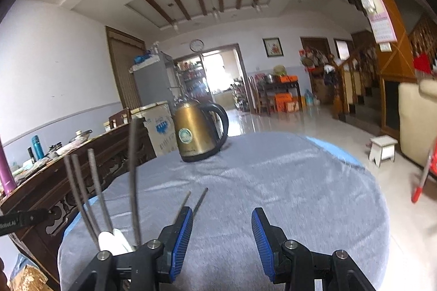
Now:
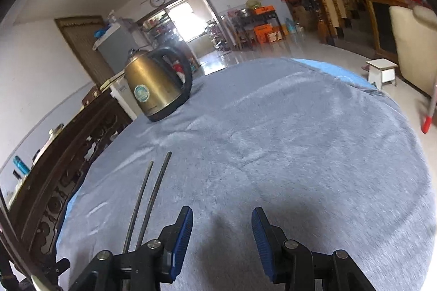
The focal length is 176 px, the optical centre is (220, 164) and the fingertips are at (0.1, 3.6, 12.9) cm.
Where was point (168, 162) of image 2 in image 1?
[205, 194]
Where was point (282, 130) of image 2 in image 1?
[291, 187]
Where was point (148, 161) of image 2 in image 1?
[185, 190]
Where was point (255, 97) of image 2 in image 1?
[275, 163]
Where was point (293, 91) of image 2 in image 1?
[302, 163]
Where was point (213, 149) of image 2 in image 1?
[243, 192]
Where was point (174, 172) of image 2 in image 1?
[211, 202]
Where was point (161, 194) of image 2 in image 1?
[200, 214]
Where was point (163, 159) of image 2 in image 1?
[200, 191]
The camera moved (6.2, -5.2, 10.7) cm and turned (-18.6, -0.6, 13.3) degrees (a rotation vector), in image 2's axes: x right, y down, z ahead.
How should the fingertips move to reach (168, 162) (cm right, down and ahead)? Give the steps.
In image 1: (205, 194)
Lens distortion: small
With the camera's turn undone = (205, 194) rotated by (18.6, 0.6, -13.3) degrees = (208, 139)
Shift in x = 208 − 168 = 40 px
Pixels from centre = 208 − 220 = -12 px
Depth = (focal length × move right − pixels from centre × move ahead) ÷ shift = (176 × 6.2 − (-12) × 10.7) ÷ 40 = (1091.2 − (-128.4)) ÷ 40 = 1219.6 ÷ 40 = 30.5 cm
Right of the camera ≈ -9.3 cm
Down from the camera ≈ -0.4 cm
Offset = (right, down, depth) − fingertips = (-9.3, -0.4, 30.5) − (0.1, 3.6, 12.9) = (-9.4, -4.0, 17.6) cm
Between the fingers? no
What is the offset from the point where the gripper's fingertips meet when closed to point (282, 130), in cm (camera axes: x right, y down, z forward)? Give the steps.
In image 1: (291, 187)
Lens distortion: too large to triangulate
Depth by eye ≈ 22.4 cm
Right of the camera ≈ 8.4 cm
Down from the camera ≈ -4.6 cm
Offset = (right, down, depth) − fingertips = (8.4, -4.6, 22.4) − (0.1, 3.6, 12.9) = (8.3, -8.2, 9.5) cm
Between the fingers? no
